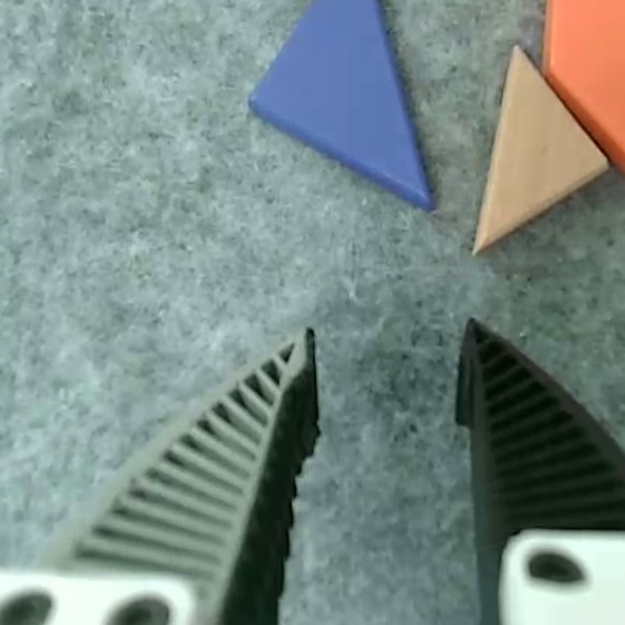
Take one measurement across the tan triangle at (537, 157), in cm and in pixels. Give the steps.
Physical size ≈ 2.5 cm
Edge pixels: (493, 149), (604, 171)
Apparent size = √((604 - 493)² + (171 - 149)²) = 113 px
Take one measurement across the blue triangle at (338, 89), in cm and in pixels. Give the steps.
Physical size ≈ 3.4 cm
Edge pixels: (256, 114), (400, 72)
Apparent size = √((400 - 256)² + (114 - 72)²) = 150 px
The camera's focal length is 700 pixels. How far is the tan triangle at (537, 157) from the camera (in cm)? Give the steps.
Depth = focal length · physical size / apparent size = 700 · 2.5 / 113 = 15.5 cm
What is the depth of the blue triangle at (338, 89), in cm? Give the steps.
Depth = focal length · physical size / apparent size = 700 · 3.4 / 150 = 15.9 cm
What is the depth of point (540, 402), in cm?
10.6
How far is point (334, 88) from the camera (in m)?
0.16
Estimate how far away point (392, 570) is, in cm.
15.0
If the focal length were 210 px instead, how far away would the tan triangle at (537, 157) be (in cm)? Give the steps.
Depth = focal length · physical size / apparent size = 210 · 2.5 / 113 = 4.6 cm
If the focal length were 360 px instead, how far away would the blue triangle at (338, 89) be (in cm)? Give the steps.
Depth = focal length · physical size / apparent size = 360 · 3.4 / 150 = 8.2 cm
